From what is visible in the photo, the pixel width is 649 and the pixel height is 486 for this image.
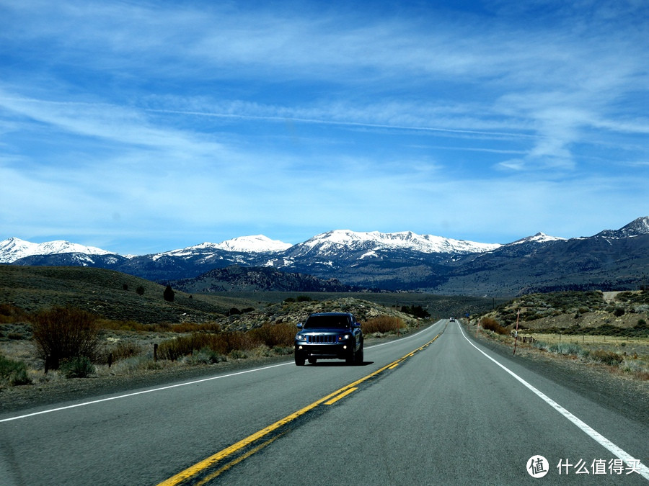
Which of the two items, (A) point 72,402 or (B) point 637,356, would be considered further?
(B) point 637,356

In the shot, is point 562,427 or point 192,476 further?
point 562,427

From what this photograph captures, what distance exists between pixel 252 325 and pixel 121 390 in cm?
5788

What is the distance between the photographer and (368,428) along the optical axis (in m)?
8.18

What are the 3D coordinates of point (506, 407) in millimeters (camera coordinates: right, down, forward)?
(3317, 3008, 10367)

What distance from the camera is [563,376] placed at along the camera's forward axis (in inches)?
704

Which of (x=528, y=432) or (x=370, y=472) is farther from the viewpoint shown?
(x=528, y=432)

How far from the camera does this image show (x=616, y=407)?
428 inches

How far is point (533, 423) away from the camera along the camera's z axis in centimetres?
876

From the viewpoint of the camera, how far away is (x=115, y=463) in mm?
6234

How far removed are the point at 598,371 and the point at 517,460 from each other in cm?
1586

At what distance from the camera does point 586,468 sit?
20.3 ft

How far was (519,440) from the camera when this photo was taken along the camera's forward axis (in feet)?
24.7

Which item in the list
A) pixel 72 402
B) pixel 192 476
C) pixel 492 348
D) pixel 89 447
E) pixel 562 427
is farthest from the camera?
pixel 492 348

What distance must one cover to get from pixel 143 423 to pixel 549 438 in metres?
5.83

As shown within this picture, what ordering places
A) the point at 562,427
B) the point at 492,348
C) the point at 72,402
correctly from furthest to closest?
the point at 492,348 → the point at 72,402 → the point at 562,427

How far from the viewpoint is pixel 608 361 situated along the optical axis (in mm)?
23891

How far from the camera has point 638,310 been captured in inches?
3054

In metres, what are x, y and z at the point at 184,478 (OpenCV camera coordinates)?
(-1.37, 2.32, 5.60)

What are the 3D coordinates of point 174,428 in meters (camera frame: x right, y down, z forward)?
(-2.18, 2.69, 8.25)

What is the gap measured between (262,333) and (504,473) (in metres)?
27.5

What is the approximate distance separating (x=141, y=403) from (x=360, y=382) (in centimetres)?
555

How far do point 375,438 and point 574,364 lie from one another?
62.3 feet
